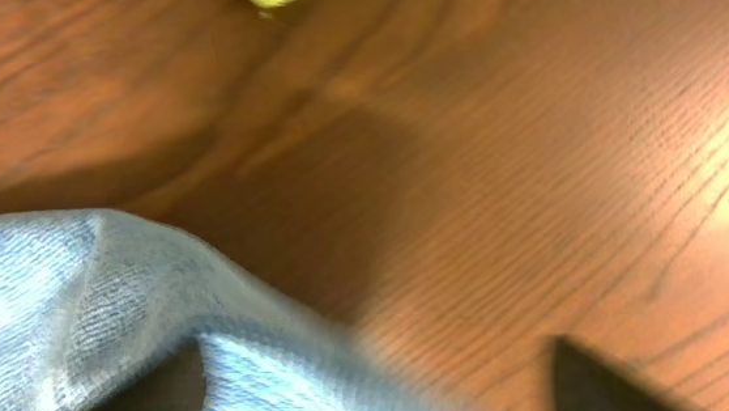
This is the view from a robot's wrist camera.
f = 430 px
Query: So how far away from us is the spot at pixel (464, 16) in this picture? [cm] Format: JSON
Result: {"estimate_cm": 19.5}
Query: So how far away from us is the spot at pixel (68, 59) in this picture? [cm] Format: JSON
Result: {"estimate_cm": 17.0}
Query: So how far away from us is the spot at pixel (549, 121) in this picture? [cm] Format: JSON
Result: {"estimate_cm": 20.9}
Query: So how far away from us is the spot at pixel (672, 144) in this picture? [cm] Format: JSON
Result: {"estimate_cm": 22.3}
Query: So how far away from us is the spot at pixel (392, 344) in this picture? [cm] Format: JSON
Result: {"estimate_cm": 21.0}
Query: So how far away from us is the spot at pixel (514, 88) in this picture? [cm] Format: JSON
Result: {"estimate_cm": 20.4}
